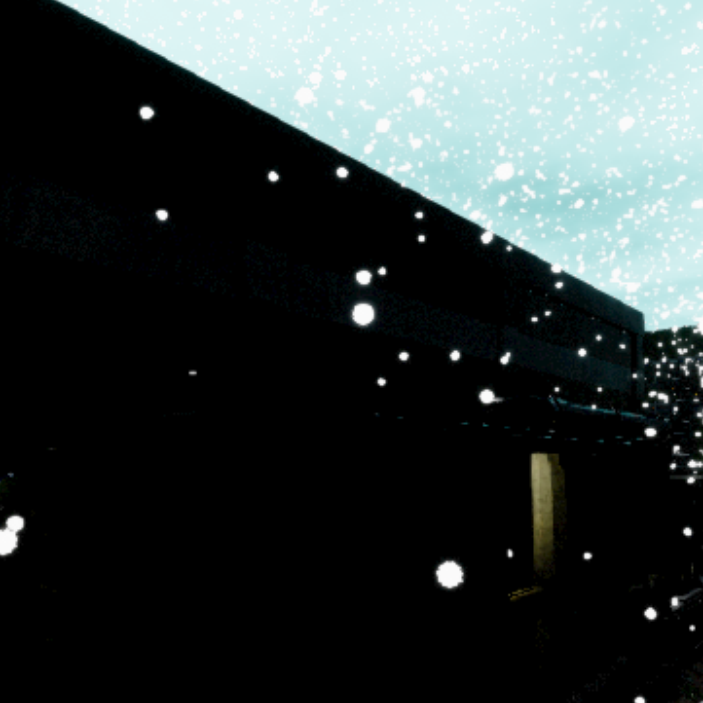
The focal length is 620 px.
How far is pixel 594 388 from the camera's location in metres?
23.0

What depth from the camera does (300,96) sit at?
501 cm

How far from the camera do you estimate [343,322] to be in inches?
527

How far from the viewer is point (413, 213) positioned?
15307 mm

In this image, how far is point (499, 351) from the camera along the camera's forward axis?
17884 millimetres

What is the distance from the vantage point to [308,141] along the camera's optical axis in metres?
13.0

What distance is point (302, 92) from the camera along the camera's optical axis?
16.4ft

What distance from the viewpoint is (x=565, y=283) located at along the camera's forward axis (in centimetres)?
2131

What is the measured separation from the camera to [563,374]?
69.4 ft

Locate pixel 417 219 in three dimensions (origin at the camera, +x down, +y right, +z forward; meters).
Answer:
(-3.01, 1.59, 15.40)
